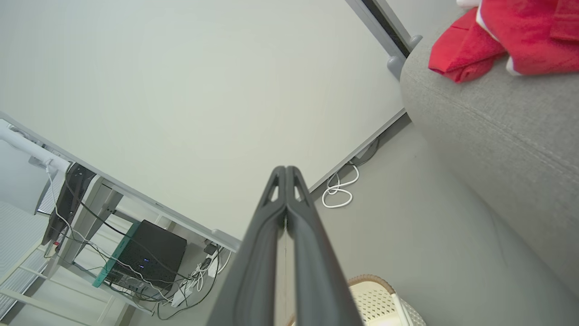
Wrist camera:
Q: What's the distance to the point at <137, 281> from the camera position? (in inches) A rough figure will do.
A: Roughly 64in
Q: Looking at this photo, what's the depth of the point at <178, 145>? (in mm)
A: Roughly 766mm
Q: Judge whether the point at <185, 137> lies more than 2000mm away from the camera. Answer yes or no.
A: No
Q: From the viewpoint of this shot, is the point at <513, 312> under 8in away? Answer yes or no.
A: No
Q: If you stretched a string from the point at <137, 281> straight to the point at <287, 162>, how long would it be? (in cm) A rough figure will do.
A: Roughly 164cm
